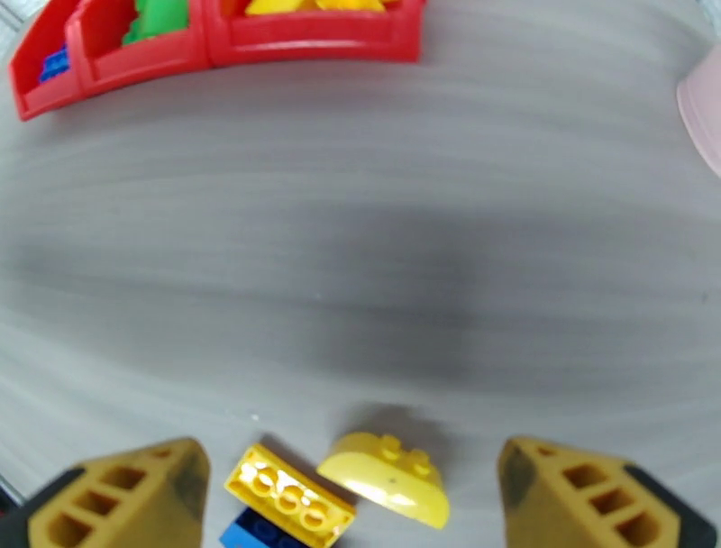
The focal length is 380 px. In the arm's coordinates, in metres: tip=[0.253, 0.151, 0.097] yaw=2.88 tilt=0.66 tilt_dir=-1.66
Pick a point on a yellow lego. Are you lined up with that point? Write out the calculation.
Yellow lego: pixel (366, 463)
Going straight down, the gripper lands at: (387, 407)
Gap right in the picture ≈ -0.007 m
Gap up in the picture ≈ -0.020 m
Picture right, in the arm's axes = (cos(yaw), sin(yaw)) = (cos(2.88), sin(2.88)) = (-0.966, 0.259)
Picture up, in the arm's axes = (-sin(yaw), cos(yaw)) = (-0.259, -0.966)
Move = gap right · picture right + gap up · picture up = -0.007 · (-0.966, 0.259) + (-0.020) · (-0.259, -0.966) = (0.012, 0.018) m
Target = tip + move = (0.253, 0.151) + (0.012, 0.018) = (0.265, 0.169) m
Distance to move = √(0.012² + 0.018²) = 0.022 m
Lined up (within 0.02 m)? 0.022 ≥ 0.02, so no
